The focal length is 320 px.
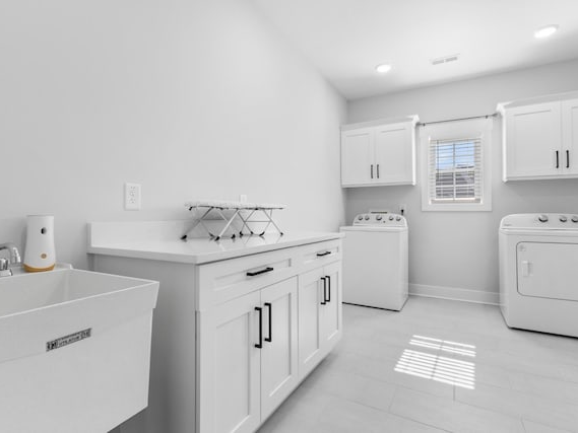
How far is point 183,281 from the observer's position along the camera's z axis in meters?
1.09

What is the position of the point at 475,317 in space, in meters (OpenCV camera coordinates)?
(1.83, 1.00, 3.17)

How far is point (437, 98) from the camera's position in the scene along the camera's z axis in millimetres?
3867

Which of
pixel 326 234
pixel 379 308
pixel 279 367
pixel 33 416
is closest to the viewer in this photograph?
pixel 33 416

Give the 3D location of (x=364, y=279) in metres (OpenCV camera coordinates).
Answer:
(0.82, 0.69, 3.51)

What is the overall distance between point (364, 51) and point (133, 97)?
2387mm

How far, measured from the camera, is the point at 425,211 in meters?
3.96

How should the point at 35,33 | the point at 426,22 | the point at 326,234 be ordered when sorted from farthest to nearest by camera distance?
1. the point at 426,22
2. the point at 326,234
3. the point at 35,33

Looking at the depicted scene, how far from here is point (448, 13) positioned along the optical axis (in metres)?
2.53

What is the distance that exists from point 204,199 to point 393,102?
3165 mm

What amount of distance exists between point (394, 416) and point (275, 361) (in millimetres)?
688

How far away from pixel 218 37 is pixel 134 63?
29.2 inches

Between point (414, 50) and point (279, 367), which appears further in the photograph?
point (414, 50)

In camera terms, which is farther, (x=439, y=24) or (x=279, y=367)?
(x=439, y=24)

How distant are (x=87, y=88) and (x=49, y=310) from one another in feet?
3.40

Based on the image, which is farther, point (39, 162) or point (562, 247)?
point (562, 247)

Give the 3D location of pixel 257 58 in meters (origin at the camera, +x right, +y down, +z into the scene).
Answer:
(-0.24, -1.21, 2.42)

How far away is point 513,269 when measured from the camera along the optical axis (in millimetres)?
2882

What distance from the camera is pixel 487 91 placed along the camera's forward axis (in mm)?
3636

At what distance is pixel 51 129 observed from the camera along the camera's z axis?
1.20m

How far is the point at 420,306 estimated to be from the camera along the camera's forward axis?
11.6ft

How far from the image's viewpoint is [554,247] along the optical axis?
2733 mm

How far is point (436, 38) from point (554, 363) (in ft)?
8.93
